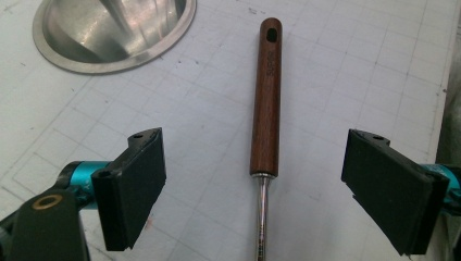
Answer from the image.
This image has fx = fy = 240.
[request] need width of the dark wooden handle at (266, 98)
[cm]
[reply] 1.5 cm.
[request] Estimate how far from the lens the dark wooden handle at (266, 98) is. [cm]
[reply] 15.7 cm.
